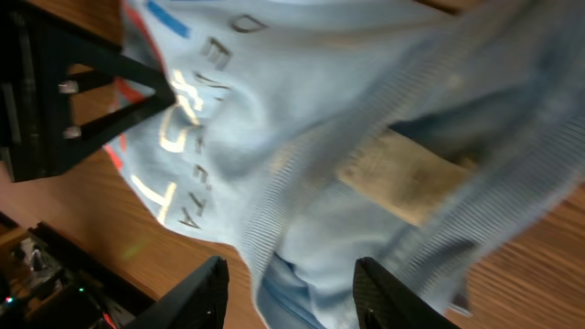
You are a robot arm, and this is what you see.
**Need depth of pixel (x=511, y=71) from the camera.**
around 92mm

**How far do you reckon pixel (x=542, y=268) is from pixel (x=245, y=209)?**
around 150mm

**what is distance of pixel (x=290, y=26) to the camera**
around 123mm

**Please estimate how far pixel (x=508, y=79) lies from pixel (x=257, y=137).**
around 93mm

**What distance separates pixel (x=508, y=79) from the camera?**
around 93mm

